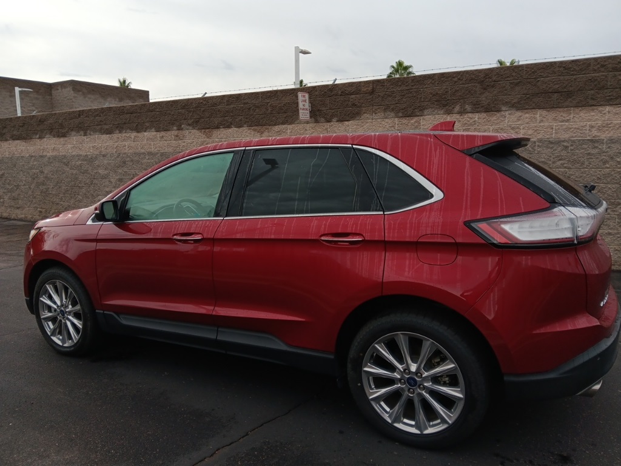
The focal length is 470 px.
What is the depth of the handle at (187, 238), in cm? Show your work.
Edges: (172, 238), (203, 238)
Real size ~ 19.9 cm
Apparent size = 203 - 172 = 31 px
Depth = focal length * real size / apparent size = 470 * 19.9 / 31 = 301.7 cm
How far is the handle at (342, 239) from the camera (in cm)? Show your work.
Edges: (319, 238), (364, 239)
Real size ~ 24.1 cm
Apparent size = sqrt((364 - 319)**2 + (239 - 238)**2) = 45 px
Depth = focal length * real size / apparent size = 470 * 24.1 / 45 = 251.7 cm
